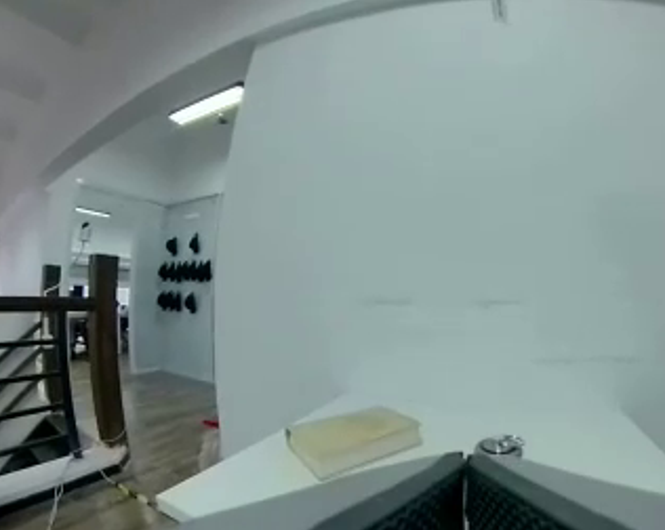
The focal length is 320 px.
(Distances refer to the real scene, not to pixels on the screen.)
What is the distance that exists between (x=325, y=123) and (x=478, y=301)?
0.81m

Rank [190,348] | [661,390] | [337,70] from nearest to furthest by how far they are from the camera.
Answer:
1. [661,390]
2. [337,70]
3. [190,348]

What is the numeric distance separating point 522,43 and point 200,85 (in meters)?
1.68

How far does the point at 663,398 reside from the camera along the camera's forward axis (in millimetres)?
474

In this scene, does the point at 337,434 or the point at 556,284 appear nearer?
the point at 337,434

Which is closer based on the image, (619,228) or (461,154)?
(619,228)

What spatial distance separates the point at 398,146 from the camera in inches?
38.33

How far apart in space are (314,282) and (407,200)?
39.2 centimetres

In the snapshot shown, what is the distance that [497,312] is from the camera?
2.475 feet

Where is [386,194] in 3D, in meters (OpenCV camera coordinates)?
(0.155, -0.217, 0.971)

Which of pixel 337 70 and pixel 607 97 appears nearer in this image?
pixel 607 97

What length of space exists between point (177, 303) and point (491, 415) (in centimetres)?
495.6

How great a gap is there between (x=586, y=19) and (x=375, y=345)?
1.30m

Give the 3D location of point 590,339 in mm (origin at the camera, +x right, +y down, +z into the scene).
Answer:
(644, 188, 612)

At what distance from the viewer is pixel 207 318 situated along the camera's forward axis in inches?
176.74

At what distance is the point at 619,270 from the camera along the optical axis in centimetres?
59.2

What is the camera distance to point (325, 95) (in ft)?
3.80

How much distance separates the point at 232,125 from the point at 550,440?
14.777ft

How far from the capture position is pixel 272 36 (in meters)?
1.38

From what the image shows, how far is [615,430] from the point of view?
448 mm

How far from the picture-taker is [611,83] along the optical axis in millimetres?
650

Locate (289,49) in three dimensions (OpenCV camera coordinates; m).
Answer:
(-0.238, -0.907, 1.312)

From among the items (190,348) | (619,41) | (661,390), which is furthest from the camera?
(190,348)
